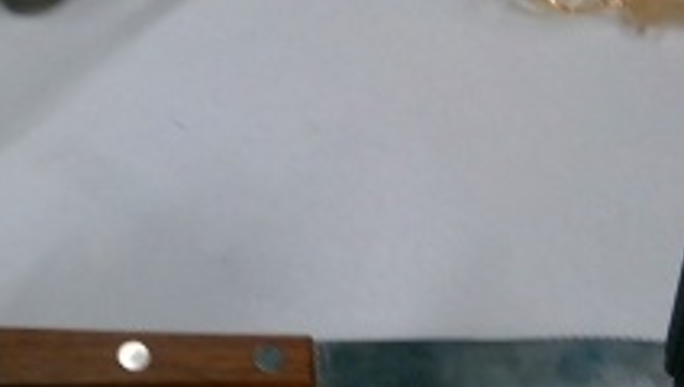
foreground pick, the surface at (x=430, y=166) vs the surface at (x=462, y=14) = the surface at (x=430, y=166)
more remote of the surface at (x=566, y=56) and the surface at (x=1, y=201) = the surface at (x=566, y=56)
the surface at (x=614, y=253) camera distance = 189 mm
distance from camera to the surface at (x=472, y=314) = 170 mm
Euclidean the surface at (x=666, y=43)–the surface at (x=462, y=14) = 70 mm
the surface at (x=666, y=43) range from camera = 251 mm
